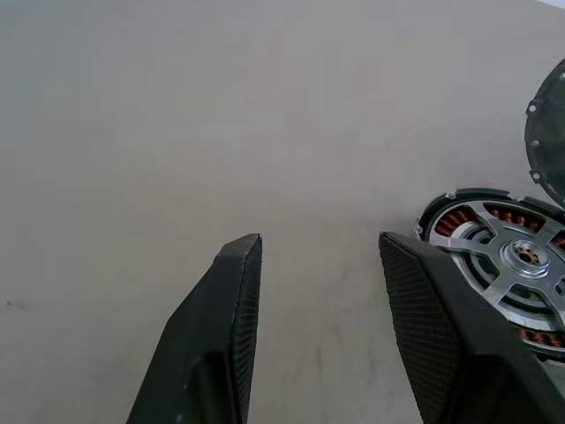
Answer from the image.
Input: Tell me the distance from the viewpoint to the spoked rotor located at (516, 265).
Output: 7.0 inches
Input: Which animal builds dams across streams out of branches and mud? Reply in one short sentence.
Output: Beavers build dams from branches and mud.
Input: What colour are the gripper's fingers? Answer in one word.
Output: Black
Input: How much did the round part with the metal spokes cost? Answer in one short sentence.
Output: I can't tell its price from the photo.
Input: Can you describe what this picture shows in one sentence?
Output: Two black gripper fingers reach over a plain greyish surface, with a round, spoked motor-like part showing copper-coloured windings at the right and part of a dark disc-shaped piece above it.
